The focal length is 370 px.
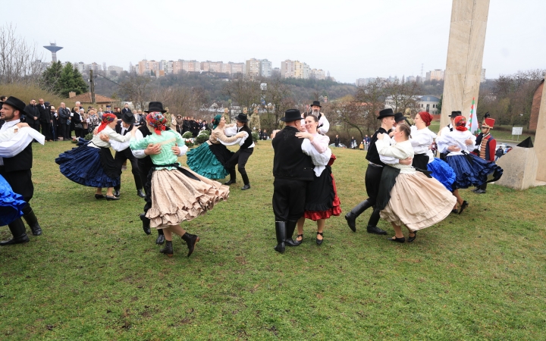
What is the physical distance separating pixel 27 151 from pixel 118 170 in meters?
2.33

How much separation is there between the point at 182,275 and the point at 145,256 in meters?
0.80

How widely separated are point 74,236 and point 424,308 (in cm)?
487

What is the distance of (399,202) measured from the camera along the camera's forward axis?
5.37 meters

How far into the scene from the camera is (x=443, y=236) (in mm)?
6062

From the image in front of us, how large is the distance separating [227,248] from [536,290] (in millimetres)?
3822

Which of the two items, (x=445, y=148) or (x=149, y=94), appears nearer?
(x=445, y=148)

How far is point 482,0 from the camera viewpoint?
10.8 meters

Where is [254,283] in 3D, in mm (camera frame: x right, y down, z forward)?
(-211, 1286, 4227)

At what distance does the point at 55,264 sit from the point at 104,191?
4.11 metres

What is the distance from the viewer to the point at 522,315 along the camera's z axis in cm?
379

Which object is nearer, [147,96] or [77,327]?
[77,327]

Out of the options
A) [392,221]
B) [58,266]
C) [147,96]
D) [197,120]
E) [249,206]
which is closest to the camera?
[58,266]

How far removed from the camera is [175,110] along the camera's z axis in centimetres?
4962

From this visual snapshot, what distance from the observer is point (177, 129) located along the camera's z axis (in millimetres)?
20703

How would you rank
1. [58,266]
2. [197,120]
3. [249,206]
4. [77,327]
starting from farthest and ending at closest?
1. [197,120]
2. [249,206]
3. [58,266]
4. [77,327]

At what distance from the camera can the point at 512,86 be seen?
4972cm

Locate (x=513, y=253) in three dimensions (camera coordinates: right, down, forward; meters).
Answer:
(3.50, 1.21, 5.43)

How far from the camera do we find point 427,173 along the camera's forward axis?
5.56 meters

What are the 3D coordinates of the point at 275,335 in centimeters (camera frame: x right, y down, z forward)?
(2, 147, 331)

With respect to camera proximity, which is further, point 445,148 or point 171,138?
point 445,148

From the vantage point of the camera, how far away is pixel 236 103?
162ft

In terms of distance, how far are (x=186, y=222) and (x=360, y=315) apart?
3.63 metres
